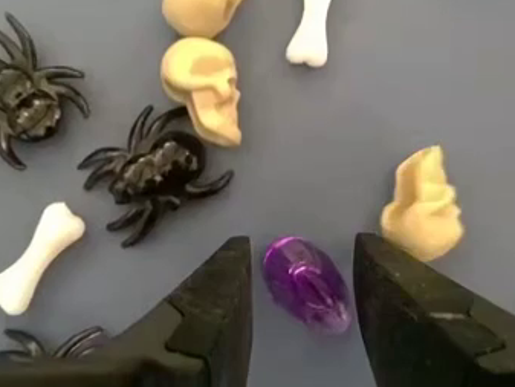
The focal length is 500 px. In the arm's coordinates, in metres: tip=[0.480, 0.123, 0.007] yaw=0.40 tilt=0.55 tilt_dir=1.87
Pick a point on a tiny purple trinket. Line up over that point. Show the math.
Tiny purple trinket: pixel (306, 283)
Where the gripper would land: (299, 265)
Error right in the picture ≈ 0.001 m
Error up in the picture ≈ -0.004 m
Picture right, in the arm's axes = (cos(yaw), sin(yaw)) = (cos(0.40), sin(0.40)) = (0.921, 0.389)
Picture up, in the arm's axes = (-sin(yaw), cos(yaw)) = (-0.389, 0.921)
Move = error right × picture right + error up × picture up = 0.001 × (0.921, 0.389) + (-0.004) × (-0.389, 0.921) = (0.002, -0.003) m
Target = tip + move = (0.480, 0.123) + (0.002, -0.003) = (0.482, 0.120) m
Length of the move = √(0.002² + (-0.003)²) = 0.004 m
Lined up already (within 0.02 m)? 0.004 < 0.02, so yes
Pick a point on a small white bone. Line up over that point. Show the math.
Small white bone: pixel (11, 288)
Where the gripper would land: (299, 265)
Error right in the picture ≈ -0.062 m
Error up in the picture ≈ -0.005 m
Picture right, in the arm's axes = (cos(yaw), sin(yaw)) = (cos(0.40), sin(0.40)) = (0.921, 0.389)
Picture up, in the arm's axes = (-sin(yaw), cos(yaw)) = (-0.389, 0.921)
Move = error right × picture right + error up × picture up = -0.062 × (0.921, 0.389) + (-0.005) × (-0.389, 0.921) = (-0.055, -0.029) m
Target = tip + move = (0.480, 0.123) + (-0.055, -0.029) = (0.425, 0.094) m
Length of the move = √((-0.055)² + (-0.029)²) = 0.062 m
Lined up already (within 0.02 m)? 0.062 ≥ 0.02, so no
